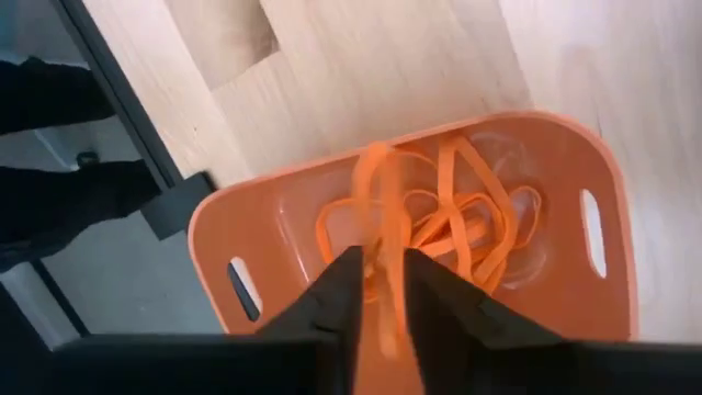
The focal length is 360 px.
[INFO] the orange basket seen at [252, 224] separation from fingertips: 0.092 m
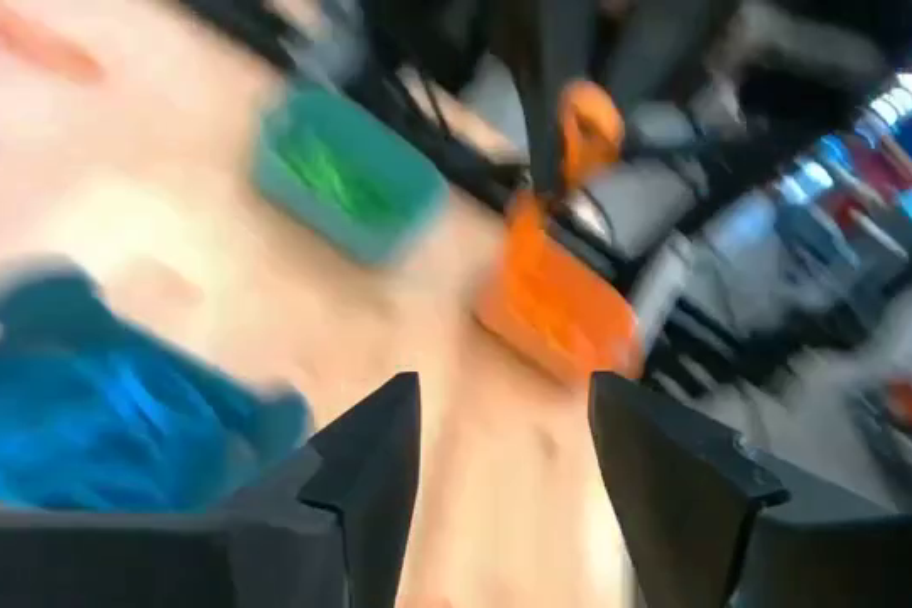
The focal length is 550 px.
[INFO] the teal basket seen at [379, 157] separation from fingertips: 0.416 m
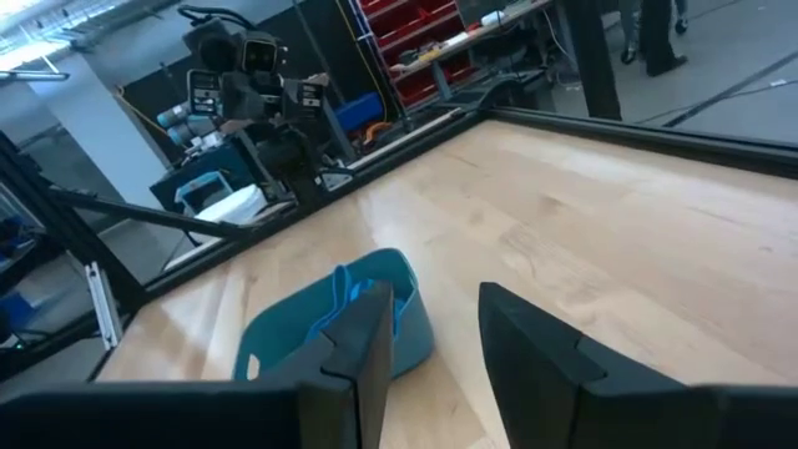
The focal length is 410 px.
[INFO] the blue basket seen at [276, 332] separation from fingertips: 0.295 m
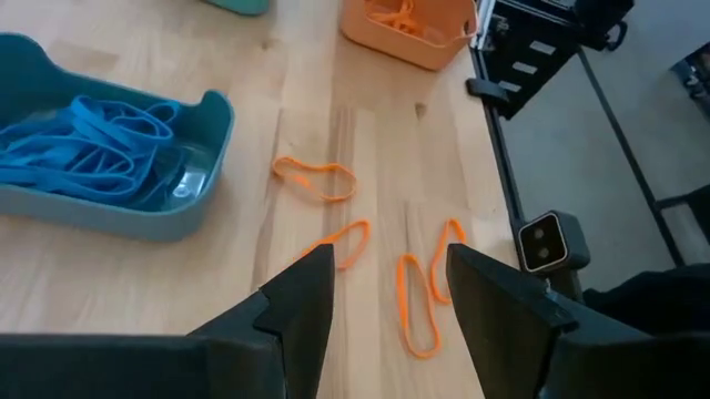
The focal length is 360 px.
[INFO] the orange basket seen at [435, 28] separation from fingertips: 0.447 m
